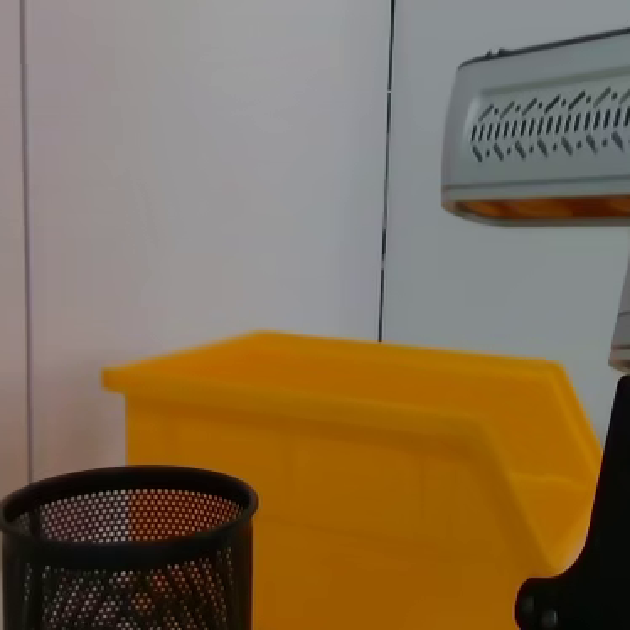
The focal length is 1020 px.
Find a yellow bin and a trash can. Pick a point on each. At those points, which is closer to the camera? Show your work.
Yellow bin: at (421, 477), depth: about 42.1 cm
Trash can: at (125, 560), depth: about 30.0 cm
Comparison: 30.0 < 42.1
Answer: trash can
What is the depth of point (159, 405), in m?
0.46
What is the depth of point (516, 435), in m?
0.54
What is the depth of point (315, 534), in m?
0.45
